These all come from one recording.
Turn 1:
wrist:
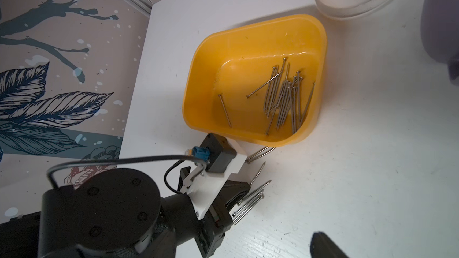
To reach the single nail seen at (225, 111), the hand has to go left.
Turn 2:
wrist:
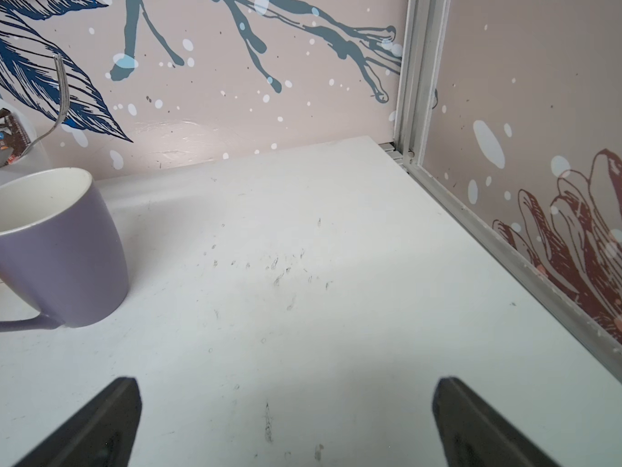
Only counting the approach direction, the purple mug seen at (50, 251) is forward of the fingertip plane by 4 in.
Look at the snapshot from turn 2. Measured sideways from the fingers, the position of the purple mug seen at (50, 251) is 6 in left.
